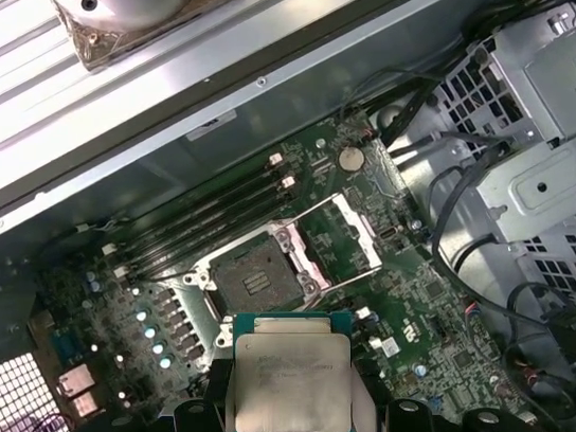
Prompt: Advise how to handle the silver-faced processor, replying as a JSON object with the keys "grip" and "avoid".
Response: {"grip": "hold it gently by its outer edges and keep it level", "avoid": "touching the contacts on its underside or pressing it down with force"}

Prompt: Camera-wise, pixel <349, 18> or pixel <486, 131>, which is closer?
Response: pixel <349, 18>

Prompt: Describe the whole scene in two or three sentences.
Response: A green circuit board with an open processor socket sits inside a grey metal computer case. A gripper at the bottom edge holds a square, silver-faced processor near the socket. Dark cables run along the right side, next to metal panels with grid-like openings.

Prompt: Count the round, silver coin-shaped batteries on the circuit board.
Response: Just one

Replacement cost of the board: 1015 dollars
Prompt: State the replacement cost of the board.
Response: 1015 dollars

Prompt: Checking: how far is the square silver-faced chip at pixel <292, 385> from the point at pixel <342, 234>? No need to be exact.
Response: 8 inches

